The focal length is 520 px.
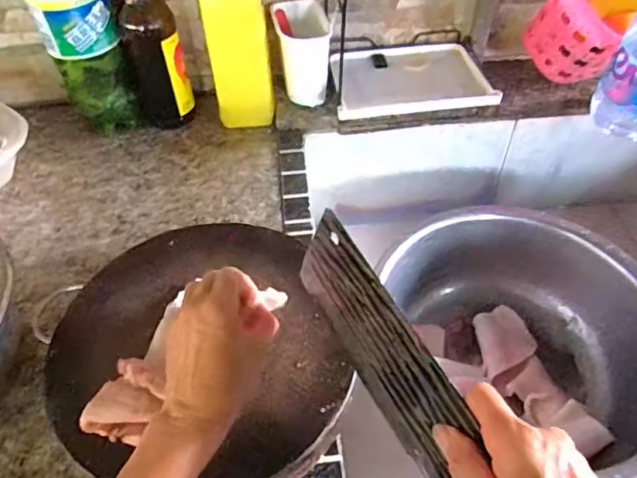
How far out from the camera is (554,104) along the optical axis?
681 mm

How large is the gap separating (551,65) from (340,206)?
0.333m

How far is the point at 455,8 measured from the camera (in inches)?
26.40

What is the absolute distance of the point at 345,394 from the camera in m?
0.415

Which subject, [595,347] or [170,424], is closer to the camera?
[170,424]

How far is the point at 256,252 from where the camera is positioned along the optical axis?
52.9 cm

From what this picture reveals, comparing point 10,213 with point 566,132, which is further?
point 566,132

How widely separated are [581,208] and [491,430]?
0.687 meters

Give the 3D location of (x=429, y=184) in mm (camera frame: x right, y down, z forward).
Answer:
(165, -80, 769)

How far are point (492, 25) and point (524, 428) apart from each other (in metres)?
0.591

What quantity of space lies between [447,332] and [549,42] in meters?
0.377

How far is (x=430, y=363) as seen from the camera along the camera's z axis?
318mm

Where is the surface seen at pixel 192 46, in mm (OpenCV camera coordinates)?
(-166, -253, 683)

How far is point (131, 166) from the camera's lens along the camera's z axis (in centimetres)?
64.6

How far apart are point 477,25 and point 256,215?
0.381 m

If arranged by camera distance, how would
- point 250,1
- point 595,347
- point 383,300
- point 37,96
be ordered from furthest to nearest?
point 37,96 > point 595,347 > point 250,1 > point 383,300

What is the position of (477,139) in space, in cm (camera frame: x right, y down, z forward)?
(21.7, -13.6, 70.8)

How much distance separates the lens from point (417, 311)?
0.695m

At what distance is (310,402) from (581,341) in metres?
0.420

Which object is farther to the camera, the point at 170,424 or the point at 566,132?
the point at 566,132

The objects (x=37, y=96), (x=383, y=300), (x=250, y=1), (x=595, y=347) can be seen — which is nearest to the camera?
(x=383, y=300)

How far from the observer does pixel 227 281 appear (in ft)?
1.303

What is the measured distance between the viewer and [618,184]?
2.628 ft
